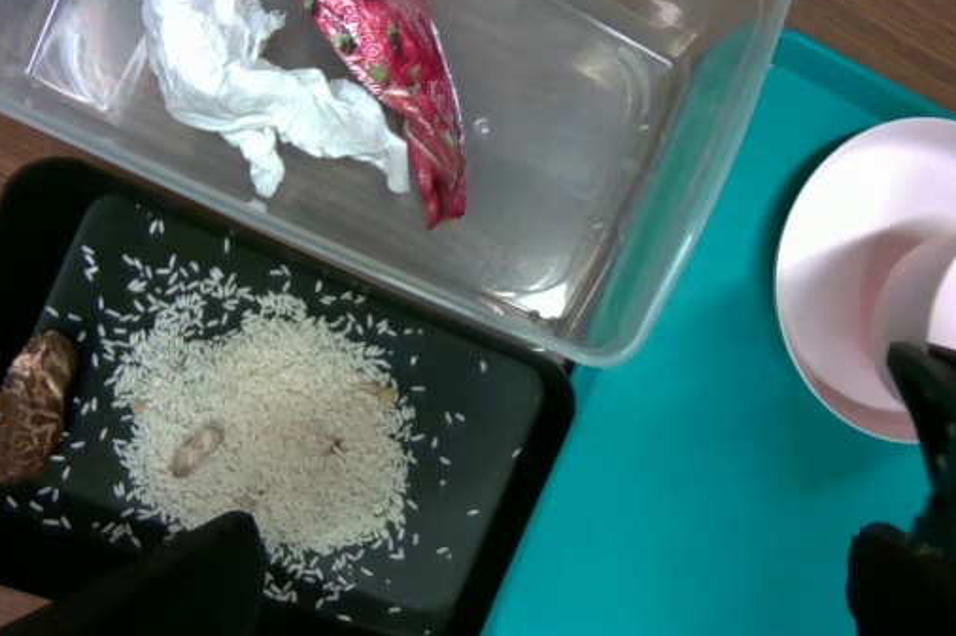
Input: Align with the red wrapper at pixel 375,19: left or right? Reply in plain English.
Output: Looks like left.
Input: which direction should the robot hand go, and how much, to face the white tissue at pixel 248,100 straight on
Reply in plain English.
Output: The offset is 13.9 cm to the left and 4.5 cm up.
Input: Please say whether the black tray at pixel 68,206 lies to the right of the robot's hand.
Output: No.
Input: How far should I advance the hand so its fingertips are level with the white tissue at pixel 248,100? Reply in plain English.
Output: Around 21.6 cm to go.
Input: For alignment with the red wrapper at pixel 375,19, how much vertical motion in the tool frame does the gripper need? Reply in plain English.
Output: 7.7 cm up in the tool frame.
